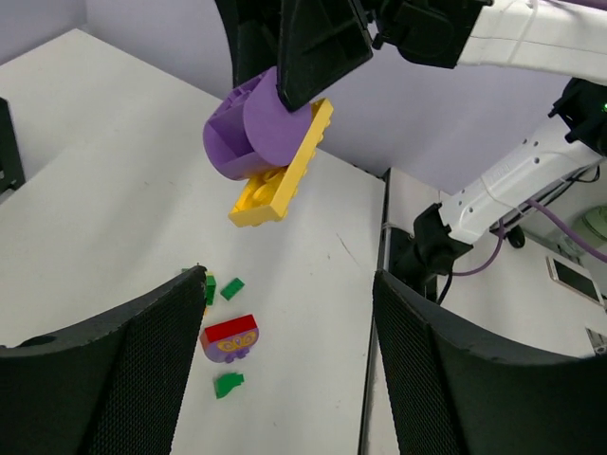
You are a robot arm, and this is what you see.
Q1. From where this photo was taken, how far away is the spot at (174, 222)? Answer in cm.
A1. approximately 54.2 cm

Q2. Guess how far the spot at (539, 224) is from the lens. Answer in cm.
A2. approximately 94.3 cm

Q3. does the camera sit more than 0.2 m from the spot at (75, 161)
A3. yes

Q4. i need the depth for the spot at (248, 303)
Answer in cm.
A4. approximately 51.1 cm

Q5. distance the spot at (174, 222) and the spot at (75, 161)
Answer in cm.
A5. approximately 17.0 cm

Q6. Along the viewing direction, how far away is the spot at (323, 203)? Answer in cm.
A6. approximately 69.9 cm

